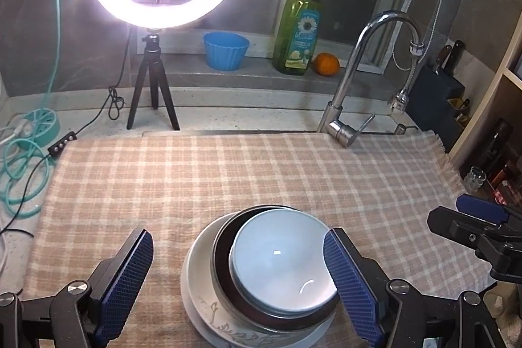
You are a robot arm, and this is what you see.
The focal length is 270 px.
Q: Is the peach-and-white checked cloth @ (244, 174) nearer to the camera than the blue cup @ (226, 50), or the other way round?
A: The peach-and-white checked cloth.
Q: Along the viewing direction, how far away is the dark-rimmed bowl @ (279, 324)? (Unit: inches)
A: Approx. 8.0 inches.
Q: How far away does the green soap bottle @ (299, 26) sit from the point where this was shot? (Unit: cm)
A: Approx. 57.4 centimetres.
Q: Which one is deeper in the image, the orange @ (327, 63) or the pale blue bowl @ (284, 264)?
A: The orange.
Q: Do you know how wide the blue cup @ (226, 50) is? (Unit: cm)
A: Approx. 9.5 centimetres.
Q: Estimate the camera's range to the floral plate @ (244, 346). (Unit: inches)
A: Approx. 8.9 inches.
